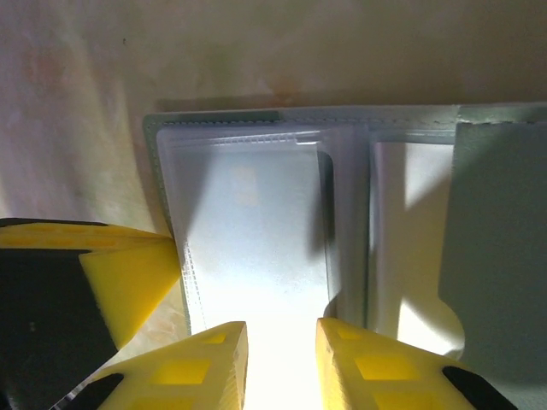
**tcp to the top sleeve at pixel (256, 222) along the approach axis, how far
Report lengths in centimeters. A rough figure will do.**
3 cm

**Gripper-to-top sleeve at pixel (256, 222) alignment offset, please. Report lengths in centimeters. A rough figure will do.**
1 cm left; 2 cm up

